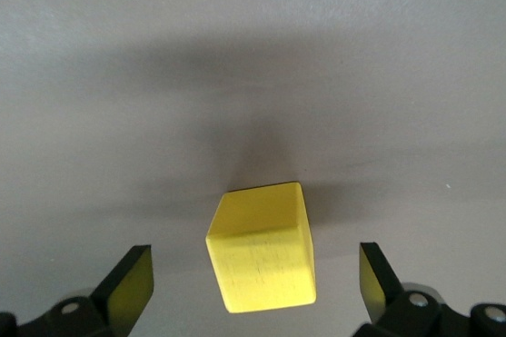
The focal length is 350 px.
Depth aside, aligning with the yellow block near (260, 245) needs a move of 2 mm right and 1 mm up.
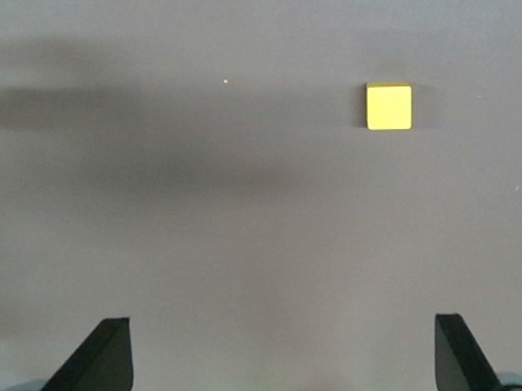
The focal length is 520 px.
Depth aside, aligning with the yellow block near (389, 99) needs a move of 97 mm right and 54 mm up.
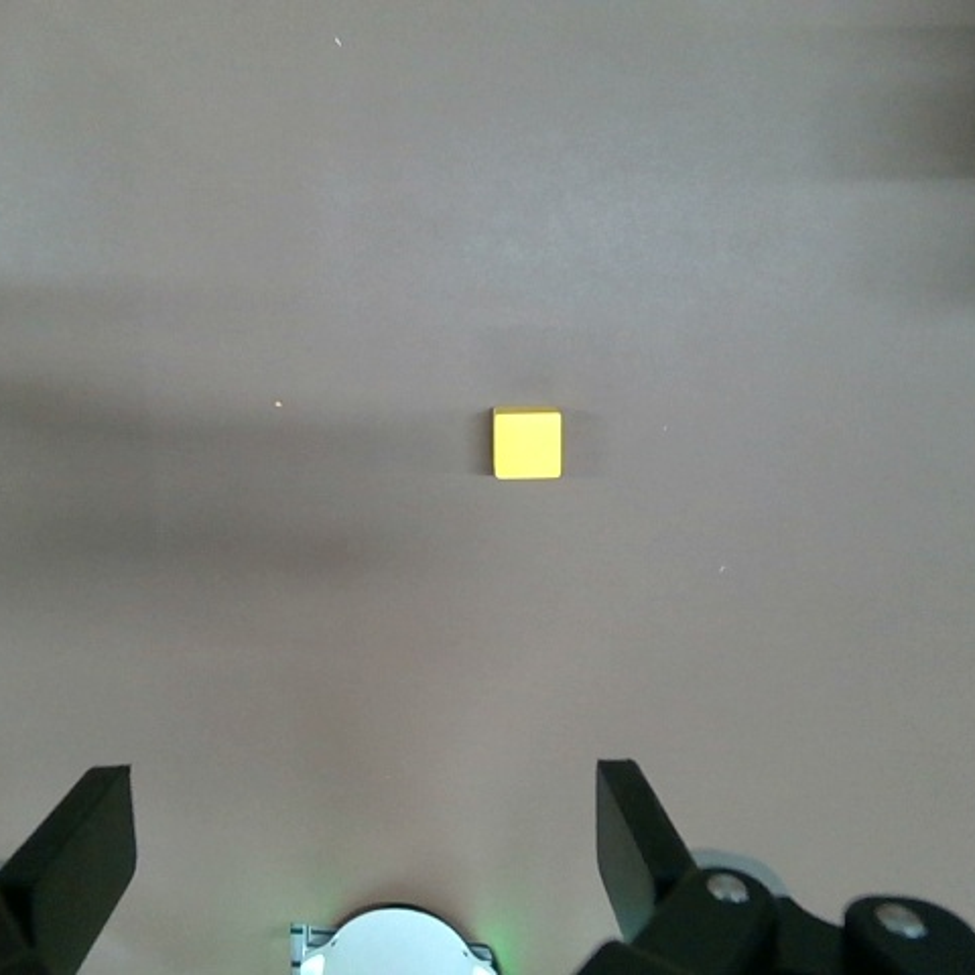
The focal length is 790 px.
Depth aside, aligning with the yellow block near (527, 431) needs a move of 97 mm right and 54 mm up.
